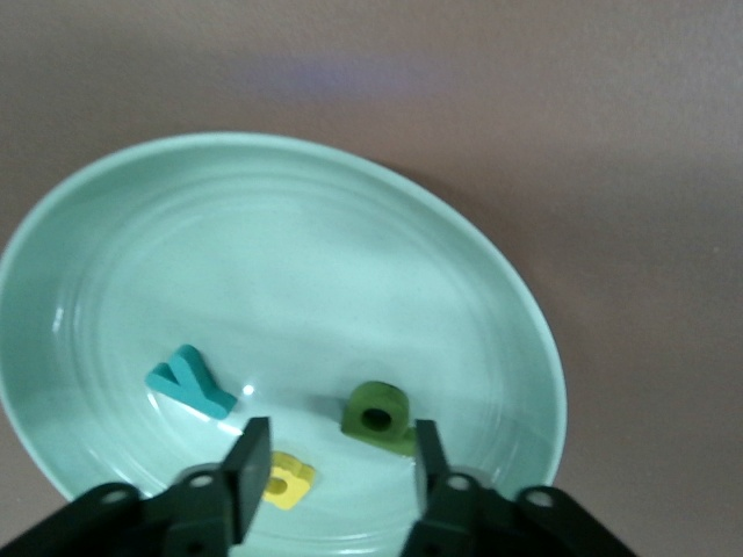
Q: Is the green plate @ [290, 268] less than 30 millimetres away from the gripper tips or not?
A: no
